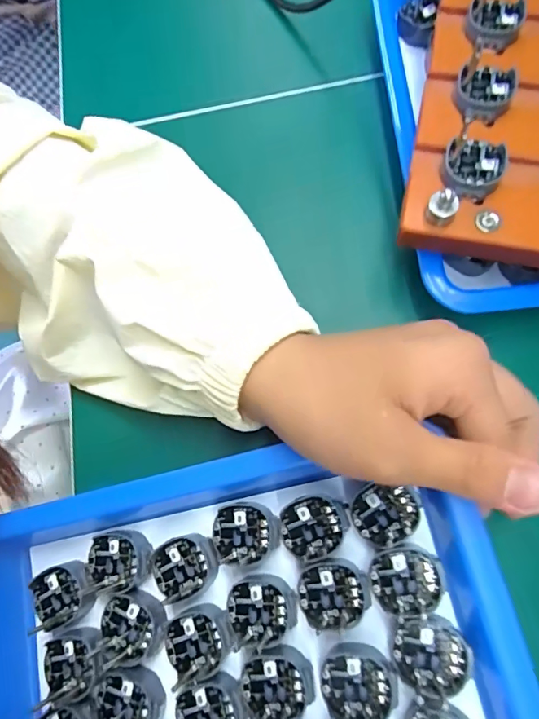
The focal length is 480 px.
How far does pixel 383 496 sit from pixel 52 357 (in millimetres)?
163

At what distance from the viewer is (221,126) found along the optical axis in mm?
295

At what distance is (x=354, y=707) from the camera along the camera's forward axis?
182 millimetres

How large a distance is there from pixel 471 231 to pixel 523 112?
0.06 m

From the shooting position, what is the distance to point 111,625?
207 mm

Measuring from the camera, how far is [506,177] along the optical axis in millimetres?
204

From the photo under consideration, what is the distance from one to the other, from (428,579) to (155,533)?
0.396ft

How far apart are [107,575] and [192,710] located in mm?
64

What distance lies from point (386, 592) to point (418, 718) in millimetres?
44

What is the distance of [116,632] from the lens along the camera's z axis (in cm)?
20.6

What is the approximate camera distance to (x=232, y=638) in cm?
19.6

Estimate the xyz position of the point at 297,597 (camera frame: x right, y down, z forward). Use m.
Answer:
(0.012, 0.098, 0.196)

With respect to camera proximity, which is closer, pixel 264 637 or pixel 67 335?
pixel 264 637

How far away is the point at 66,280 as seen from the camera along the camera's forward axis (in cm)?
20.3

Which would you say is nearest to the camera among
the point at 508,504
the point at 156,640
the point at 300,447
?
the point at 508,504

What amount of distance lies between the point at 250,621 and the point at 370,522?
64mm

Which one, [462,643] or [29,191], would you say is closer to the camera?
[462,643]

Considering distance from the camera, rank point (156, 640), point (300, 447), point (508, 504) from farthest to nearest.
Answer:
point (156, 640) → point (300, 447) → point (508, 504)

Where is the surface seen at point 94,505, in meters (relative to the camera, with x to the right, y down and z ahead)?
(-0.076, 0.063, 0.205)

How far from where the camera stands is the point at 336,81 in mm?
285

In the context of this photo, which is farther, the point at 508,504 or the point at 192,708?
the point at 192,708

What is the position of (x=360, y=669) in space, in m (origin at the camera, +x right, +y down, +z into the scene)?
(0.035, 0.120, 0.184)

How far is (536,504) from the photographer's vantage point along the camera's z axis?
0.497 ft
